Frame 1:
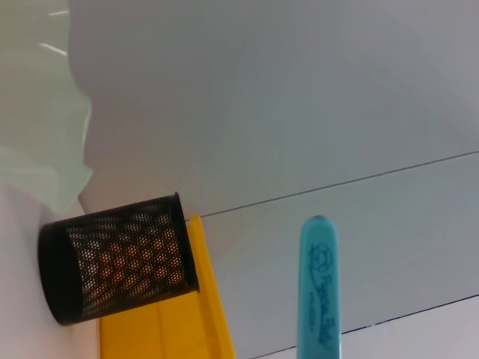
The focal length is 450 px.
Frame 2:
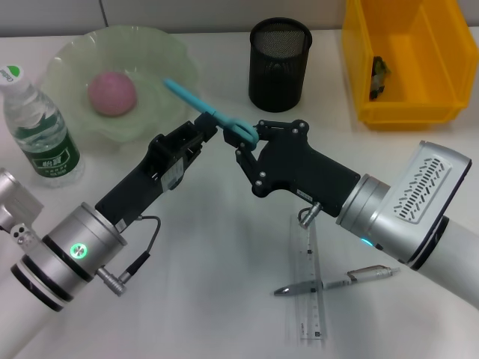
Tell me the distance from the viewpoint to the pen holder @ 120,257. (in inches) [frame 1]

13.0

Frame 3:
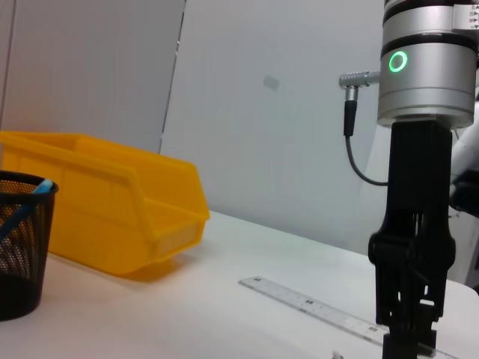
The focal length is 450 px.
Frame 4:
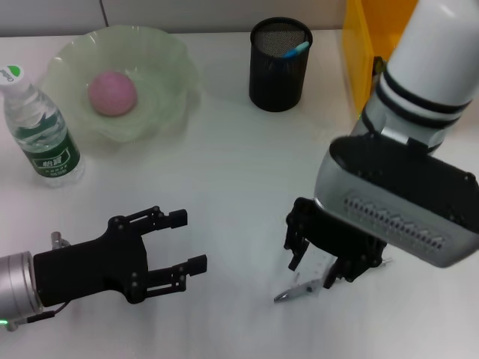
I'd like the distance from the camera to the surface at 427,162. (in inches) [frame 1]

23.6

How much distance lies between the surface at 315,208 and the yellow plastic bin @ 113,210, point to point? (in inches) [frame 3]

19.0

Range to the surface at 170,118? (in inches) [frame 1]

18.2

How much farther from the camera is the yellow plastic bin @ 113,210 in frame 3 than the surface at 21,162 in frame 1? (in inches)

12.1

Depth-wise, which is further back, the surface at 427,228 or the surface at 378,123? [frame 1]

surface at 427,228

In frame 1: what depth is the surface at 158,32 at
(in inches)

15.8

